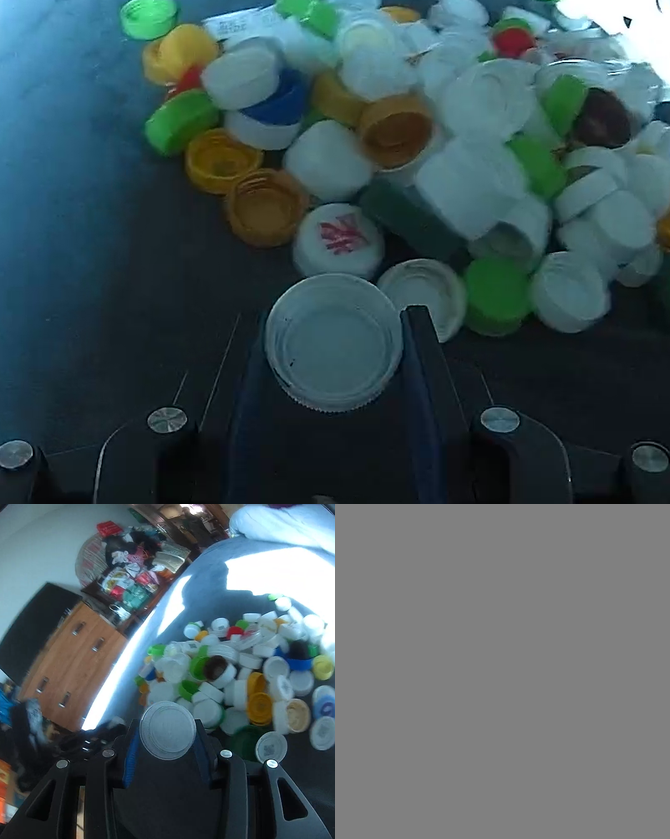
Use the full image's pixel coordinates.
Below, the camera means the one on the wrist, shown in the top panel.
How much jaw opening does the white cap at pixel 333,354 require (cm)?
3.2 cm
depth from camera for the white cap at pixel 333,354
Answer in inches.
4.4 in
